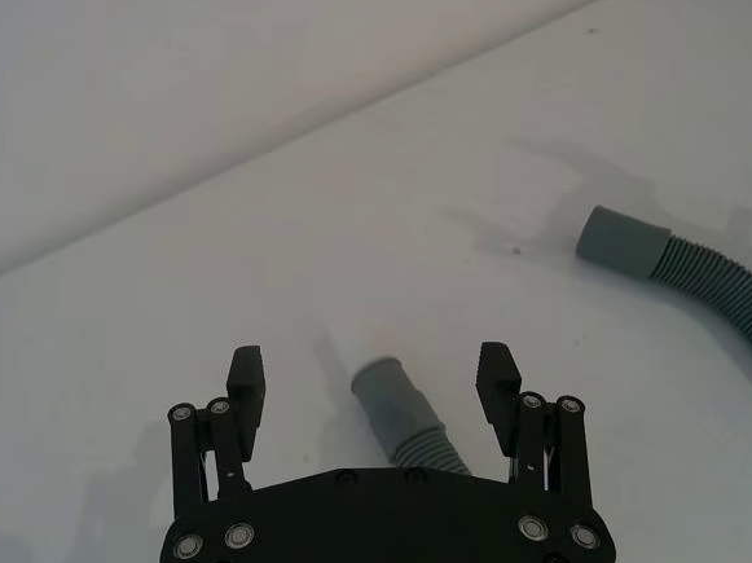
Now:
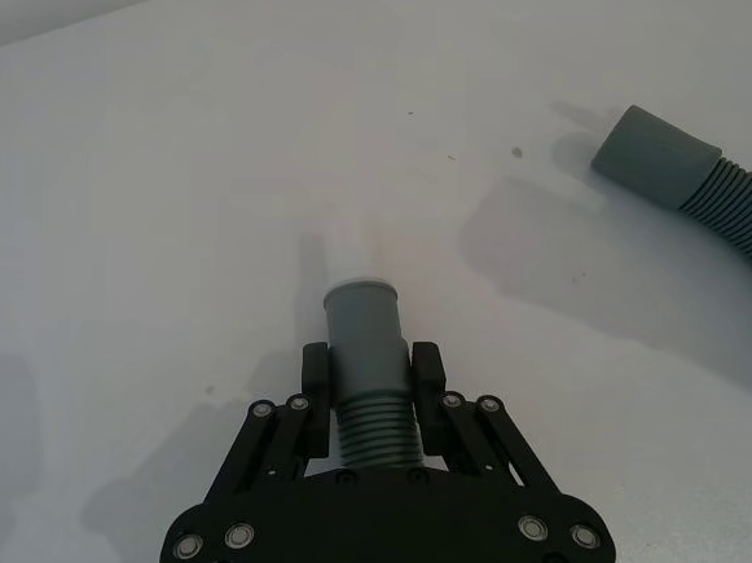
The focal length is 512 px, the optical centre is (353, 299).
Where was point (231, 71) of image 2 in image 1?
[292, 220]
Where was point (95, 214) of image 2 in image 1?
[207, 334]
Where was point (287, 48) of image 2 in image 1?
[331, 198]
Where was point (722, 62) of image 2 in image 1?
[664, 162]
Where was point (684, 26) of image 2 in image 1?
[628, 139]
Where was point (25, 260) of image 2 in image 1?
[161, 373]
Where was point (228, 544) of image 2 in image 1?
on the gripper
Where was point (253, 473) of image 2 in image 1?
on the gripper
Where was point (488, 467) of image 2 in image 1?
on the gripper
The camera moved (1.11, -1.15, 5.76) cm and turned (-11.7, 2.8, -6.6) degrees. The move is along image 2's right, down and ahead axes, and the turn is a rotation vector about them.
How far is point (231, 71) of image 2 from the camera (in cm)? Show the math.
Match in image 1: (292, 220)
Lens distortion: small
Without the rotation = (292, 220) rotated by (11.7, -2.8, 6.6) degrees = (279, 99)
Parallax in x = 279 - 231 = 48 px
Pixels from centre = 279 - 353 = -74 px
Depth = (focal length * move right - pixels from centre * move ahead) / parallax = (512 * 1.11 - (-74) * 5.76) / 48 = (568.32 - (-426.24)) / 48 = 994.56 / 48 = 20.7 cm
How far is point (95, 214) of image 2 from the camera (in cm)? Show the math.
Match in image 1: (207, 334)
Lens distortion: small
Without the rotation = (207, 334) rotated by (11.7, -2.8, 6.6) degrees = (181, 210)
Parallax in x = 181 - 95 = 86 px
Pixels from centre = 181 - 353 = -172 px
Depth = (focal length * move right - pixels from centre * move ahead) / parallax = (512 * 1.11 - (-172) * 5.76) / 86 = (568.32 - (-990.72)) / 86 = 1559.04 / 86 = 18.1 cm
